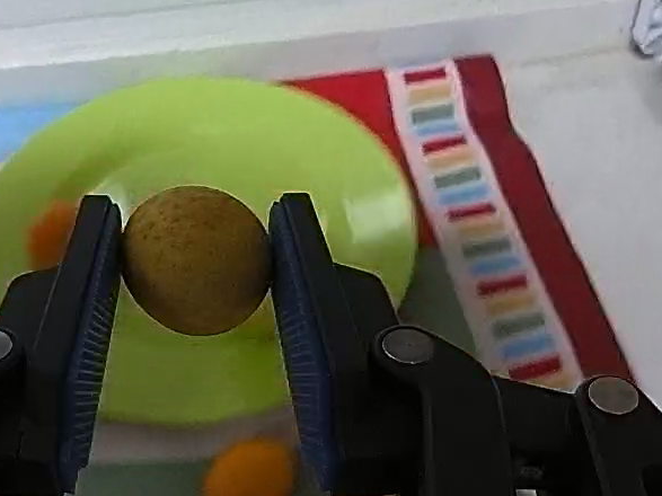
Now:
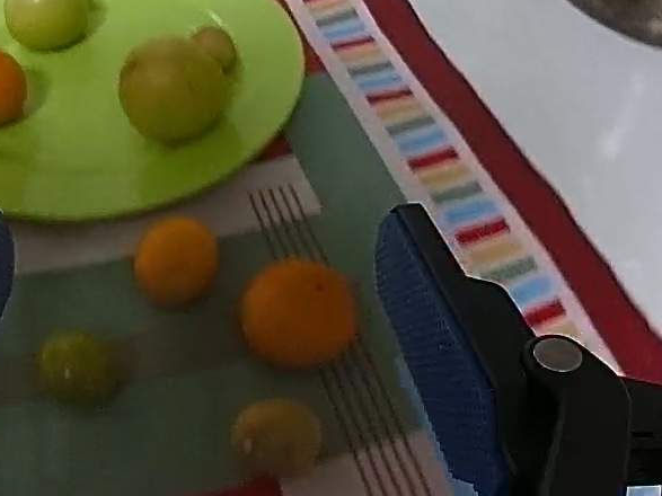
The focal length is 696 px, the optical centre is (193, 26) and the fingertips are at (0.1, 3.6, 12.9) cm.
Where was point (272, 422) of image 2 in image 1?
out of view
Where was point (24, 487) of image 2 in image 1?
out of view
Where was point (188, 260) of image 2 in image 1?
[261, 489]
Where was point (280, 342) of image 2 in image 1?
out of view
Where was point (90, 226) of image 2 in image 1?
[166, 429]
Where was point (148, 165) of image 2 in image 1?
[234, 356]
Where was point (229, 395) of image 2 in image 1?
out of view
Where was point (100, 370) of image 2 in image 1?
out of view
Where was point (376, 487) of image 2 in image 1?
out of view
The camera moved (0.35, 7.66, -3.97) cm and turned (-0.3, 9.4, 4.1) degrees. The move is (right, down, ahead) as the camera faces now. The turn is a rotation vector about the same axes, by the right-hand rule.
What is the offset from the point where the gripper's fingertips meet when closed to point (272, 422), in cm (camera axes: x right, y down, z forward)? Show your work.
Same point in image 1: out of view, so can't triangulate
Depth by eye: about 19.4 cm
Right of the camera: about 2.5 cm
Down from the camera: about 12.6 cm
Offset = (right, down, depth) - fingertips = (2.5, 12.6, 19.4) - (0.1, 3.6, 12.9) = (2.4, 9.0, 6.5) cm
Between the fingers? no
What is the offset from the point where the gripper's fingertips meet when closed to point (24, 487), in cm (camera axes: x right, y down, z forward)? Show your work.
Same point in image 1: out of view, so can't triangulate
Depth by eye: about 19.6 cm
Right of the camera: about -5.8 cm
Down from the camera: about 15.9 cm
Offset = (right, down, depth) - fingertips = (-5.8, 15.9, 19.6) - (0.1, 3.6, 12.9) = (-5.9, 12.3, 6.7) cm
Between the fingers? no
